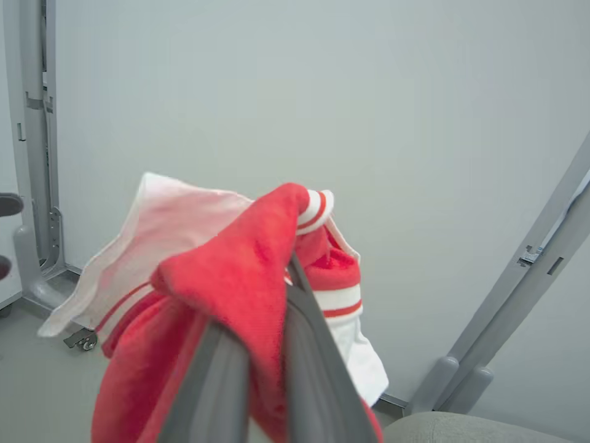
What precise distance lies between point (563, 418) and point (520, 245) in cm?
40.8

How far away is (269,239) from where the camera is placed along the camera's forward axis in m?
0.09

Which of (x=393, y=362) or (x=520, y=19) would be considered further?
(x=393, y=362)

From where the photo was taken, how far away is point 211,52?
500 mm

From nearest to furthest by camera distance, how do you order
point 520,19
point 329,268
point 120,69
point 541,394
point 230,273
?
point 230,273
point 329,268
point 520,19
point 120,69
point 541,394

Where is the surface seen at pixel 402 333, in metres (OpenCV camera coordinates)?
(0.215, 0.228, 0.640)

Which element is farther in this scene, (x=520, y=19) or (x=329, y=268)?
(x=520, y=19)

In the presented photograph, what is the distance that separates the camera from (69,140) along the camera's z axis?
23.91 inches

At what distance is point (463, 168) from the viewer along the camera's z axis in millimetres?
520

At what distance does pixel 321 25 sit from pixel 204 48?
197mm

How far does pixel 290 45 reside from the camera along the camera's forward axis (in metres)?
0.48

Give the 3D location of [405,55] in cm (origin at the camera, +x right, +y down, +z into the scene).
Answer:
(16.4, -24.9, 46.8)

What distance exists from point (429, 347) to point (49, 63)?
96.2cm

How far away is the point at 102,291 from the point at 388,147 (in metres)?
0.48

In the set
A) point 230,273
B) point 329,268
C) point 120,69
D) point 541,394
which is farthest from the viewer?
point 541,394

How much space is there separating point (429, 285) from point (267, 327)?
591 millimetres

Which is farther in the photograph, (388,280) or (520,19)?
(388,280)

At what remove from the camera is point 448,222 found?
1.815 ft

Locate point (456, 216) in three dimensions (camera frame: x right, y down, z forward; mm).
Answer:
(273, -9, 548)

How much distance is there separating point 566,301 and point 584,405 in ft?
0.83

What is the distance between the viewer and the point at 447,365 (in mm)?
633

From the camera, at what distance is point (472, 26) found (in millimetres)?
443

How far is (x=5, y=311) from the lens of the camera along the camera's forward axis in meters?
0.62
